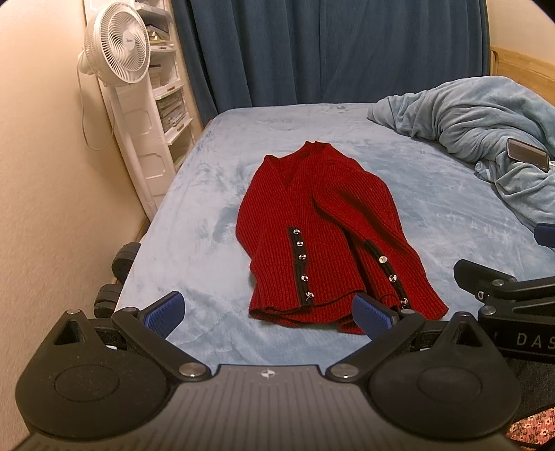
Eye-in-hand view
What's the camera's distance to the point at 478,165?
Somewhere near 64.0 cm.
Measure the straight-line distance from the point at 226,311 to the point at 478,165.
Around 87.6 cm, point to point.
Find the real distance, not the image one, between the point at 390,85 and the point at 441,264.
About 135.6 cm.
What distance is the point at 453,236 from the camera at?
Approximately 46.7 cm.
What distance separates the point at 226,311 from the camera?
It's 38.3 cm away.
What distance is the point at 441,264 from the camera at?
Close to 41.7 cm.
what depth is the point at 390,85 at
128.1 cm.
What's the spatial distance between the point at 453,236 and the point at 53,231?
It's about 113.6 cm.
